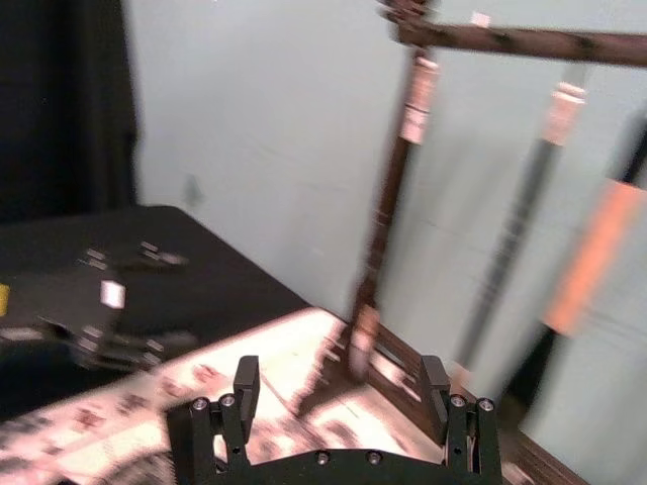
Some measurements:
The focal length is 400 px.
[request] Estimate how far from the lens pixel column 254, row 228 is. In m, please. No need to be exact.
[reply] 0.73 m
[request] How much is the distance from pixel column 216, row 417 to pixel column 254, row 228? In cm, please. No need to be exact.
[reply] 61 cm
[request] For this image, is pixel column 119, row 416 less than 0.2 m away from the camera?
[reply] no
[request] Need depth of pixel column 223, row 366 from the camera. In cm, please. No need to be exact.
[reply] 43 cm
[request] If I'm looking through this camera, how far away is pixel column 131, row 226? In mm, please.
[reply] 710 mm
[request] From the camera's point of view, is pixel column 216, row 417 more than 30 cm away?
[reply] no
